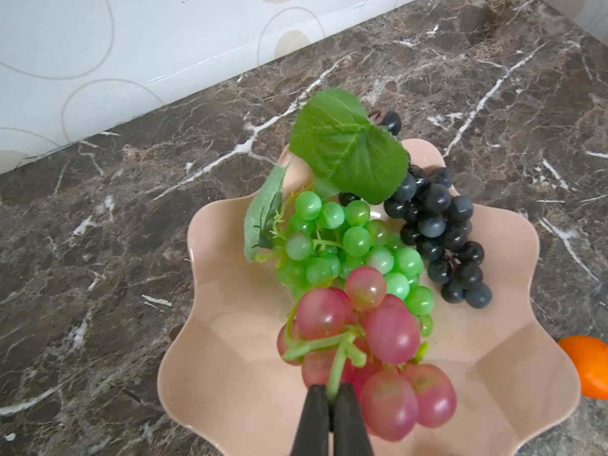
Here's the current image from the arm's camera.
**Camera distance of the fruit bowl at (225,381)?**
18.5 cm or so.

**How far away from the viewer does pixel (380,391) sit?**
Maybe 8.3 cm.

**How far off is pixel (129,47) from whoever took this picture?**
Its depth is about 30.2 cm.

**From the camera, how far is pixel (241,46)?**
Roughly 35.5 cm from the viewpoint.

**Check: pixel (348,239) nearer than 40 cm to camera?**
yes

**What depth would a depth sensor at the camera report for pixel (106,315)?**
Maybe 24.7 cm.

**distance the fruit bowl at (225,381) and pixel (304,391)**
Estimated: 5.6 cm.

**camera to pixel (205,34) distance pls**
32.8 cm, roughly.

